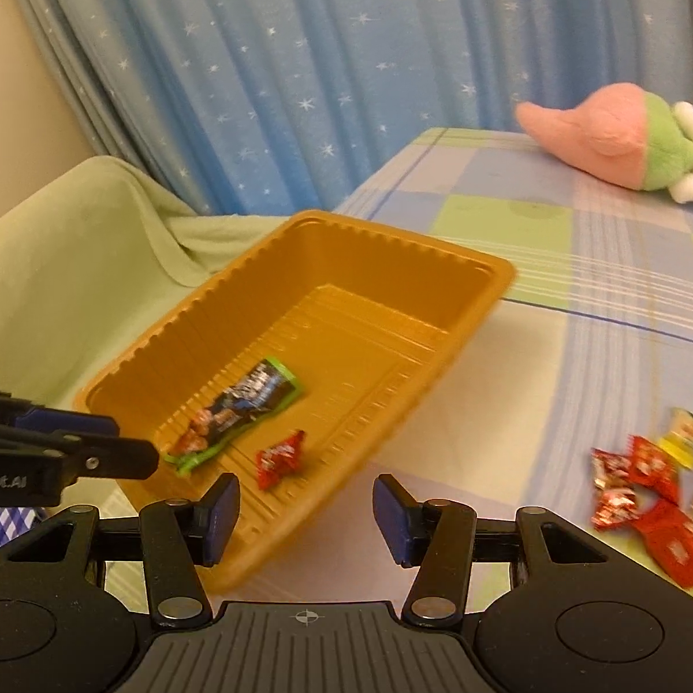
Whats the length of the long snack packet
Roughly is fine. Reply in plain English.
About 4 inches.
how far is it the plush toy at column 641, row 148 to the long snack packet at column 238, row 416
Roughly is fine. Reply in plain English.
The distance is about 19 inches.
So how far away from us is the red candy in this picture? Roughly is fine. Reply in plain English.
The red candy sits about 11 inches away.
For a 0.81 inches opening, is the long snack packet narrow enough?
No
